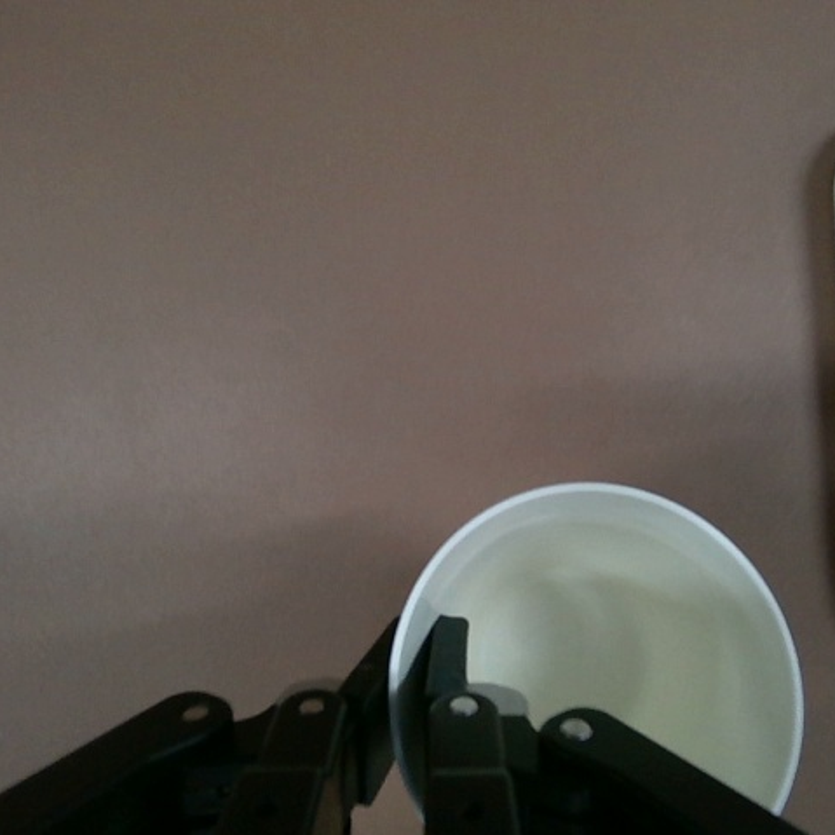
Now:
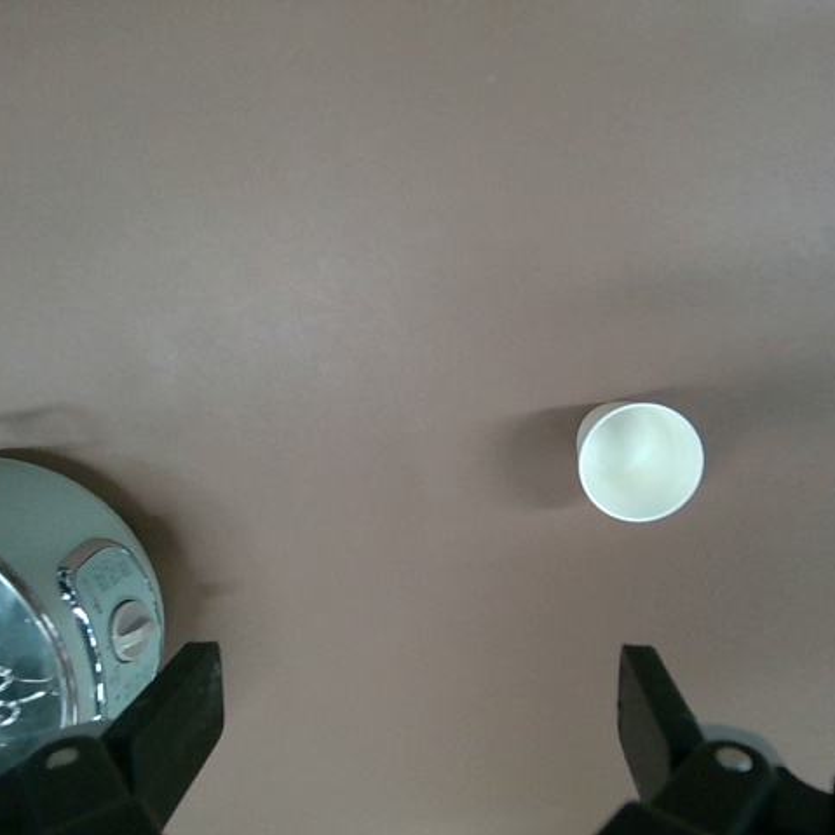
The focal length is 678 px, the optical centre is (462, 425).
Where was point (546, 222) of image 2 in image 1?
[191, 227]
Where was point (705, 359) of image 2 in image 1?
[493, 476]
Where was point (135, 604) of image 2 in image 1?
out of view
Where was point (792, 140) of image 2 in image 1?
[623, 90]
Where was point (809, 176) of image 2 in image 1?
[659, 151]
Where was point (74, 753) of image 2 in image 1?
on the gripper
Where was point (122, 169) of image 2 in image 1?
out of view
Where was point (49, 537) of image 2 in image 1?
out of view
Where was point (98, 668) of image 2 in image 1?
out of view
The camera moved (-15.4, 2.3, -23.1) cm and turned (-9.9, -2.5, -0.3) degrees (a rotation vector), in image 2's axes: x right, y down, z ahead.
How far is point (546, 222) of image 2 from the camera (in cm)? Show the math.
Same point in image 1: (191, 227)
Lens distortion: small
With the camera's turn undone = (191, 227) rotated by (9.9, 2.5, 0.3) degrees = (209, 95)
Shift in x = 209 - 546 = -337 px
Pixels from centre = 209 - 462 = -253 px
Depth = (focal length × move right - pixels from centre × move ahead) / shift = (678 × (-15.4) - (-253) × (-23.1)) / (-337) = (-10441.2 - 5844.3) / (-337) = -16285.5 / (-337) = 48.3 cm
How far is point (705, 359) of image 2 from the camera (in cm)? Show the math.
Same point in image 1: (493, 476)
Lens distortion: small
With the camera's turn undone = (493, 476) rotated by (9.9, 2.5, 0.3) degrees = (523, 359)
Shift in x = 523 - 705 = -182 px
Pixels from centre = 523 - 462 = 61 px
Depth = (focal length × move right - pixels from centre × move ahead) / shift = (678 × (-15.4) - 61 × (-23.1)) / (-182) = (-10441.2 - (-1409.1)) / (-182) = -9032.1 / (-182) = 49.6 cm
